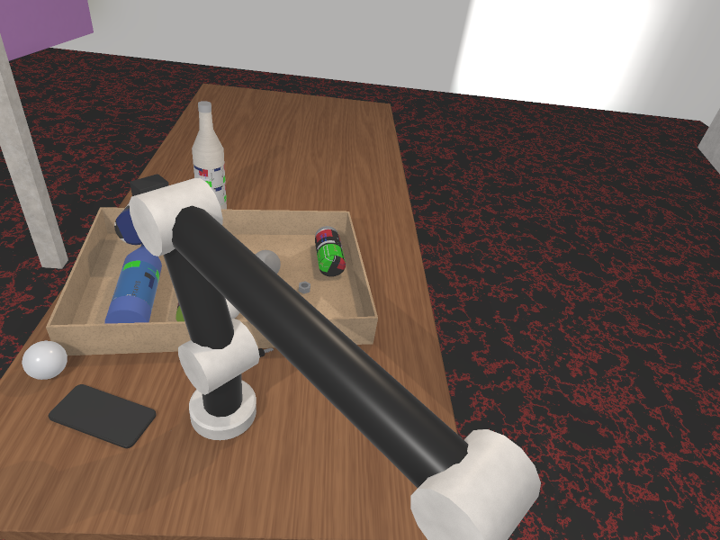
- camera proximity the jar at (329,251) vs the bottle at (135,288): bottle
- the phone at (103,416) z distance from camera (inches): 32.7
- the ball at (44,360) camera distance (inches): 33.3
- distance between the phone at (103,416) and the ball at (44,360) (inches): 5.5
